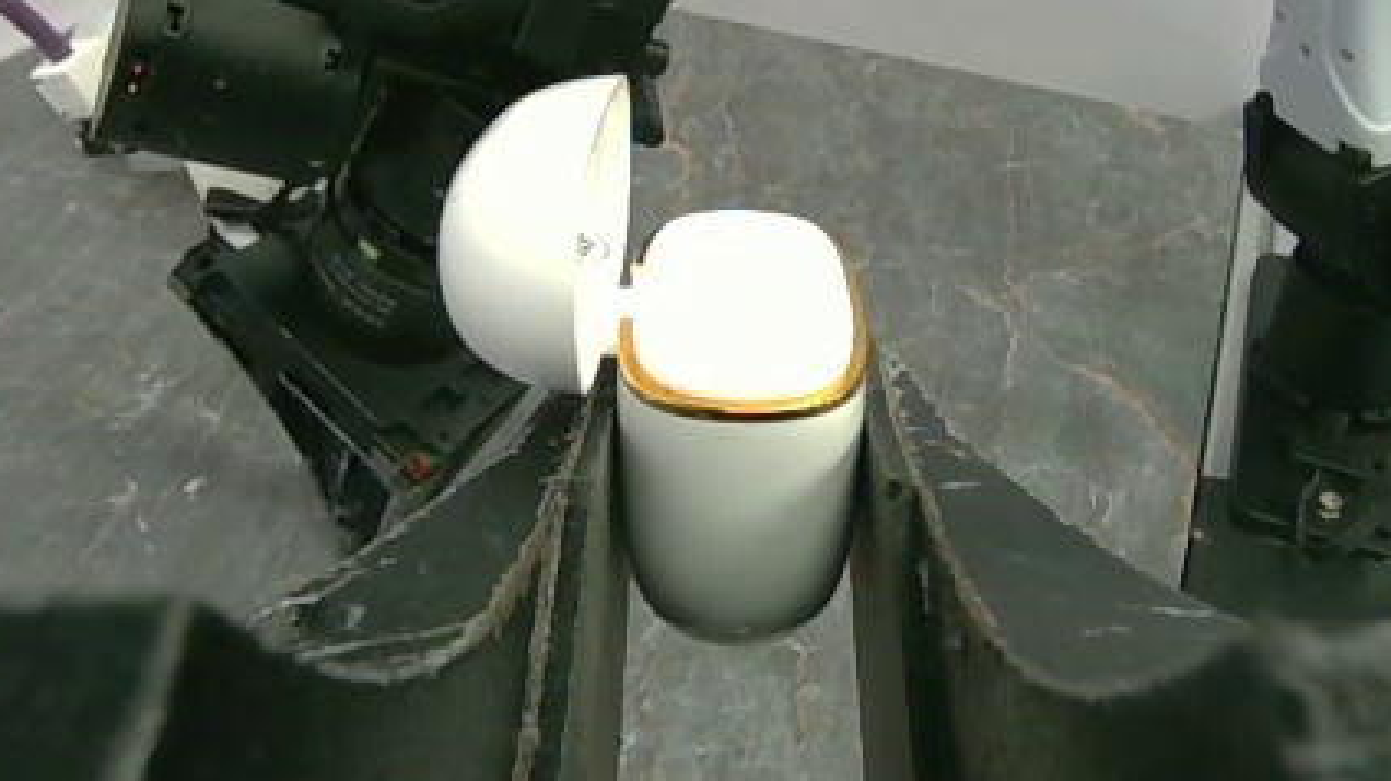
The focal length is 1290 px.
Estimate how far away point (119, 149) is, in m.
0.299
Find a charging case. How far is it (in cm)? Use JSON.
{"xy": [733, 329], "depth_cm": 11.2}
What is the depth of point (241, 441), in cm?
49.9
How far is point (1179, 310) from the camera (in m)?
0.614
